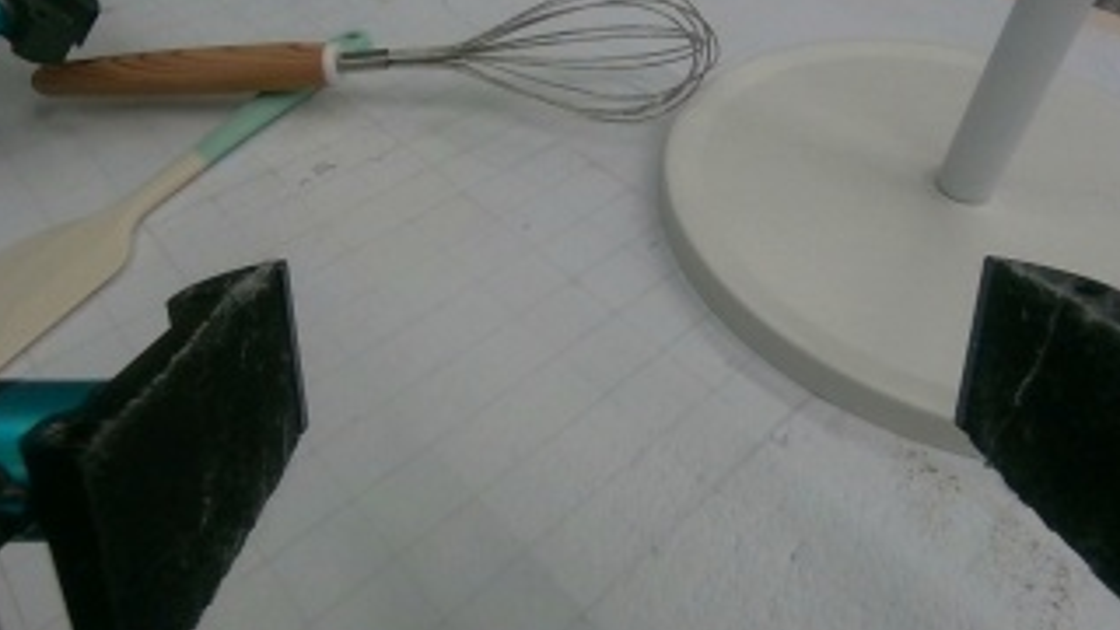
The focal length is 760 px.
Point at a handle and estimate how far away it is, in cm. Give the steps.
Position in the image: (243, 68)
Endpoints: (32, 81), (330, 64)
Size in the image = √((330 − 32)² + (81 − 64)²) = 298 px
Real size ≈ 12.0 cm
Depth = focal length × real size ÷ size in the image = 760 × 12.0 ÷ 298 = 30.6 cm
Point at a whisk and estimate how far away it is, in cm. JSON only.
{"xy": [607, 50], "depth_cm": 35.3}
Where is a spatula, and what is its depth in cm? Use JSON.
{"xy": [33, 285], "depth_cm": 24.1}
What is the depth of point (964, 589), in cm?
17.6
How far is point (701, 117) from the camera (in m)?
0.294
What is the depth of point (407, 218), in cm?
26.9
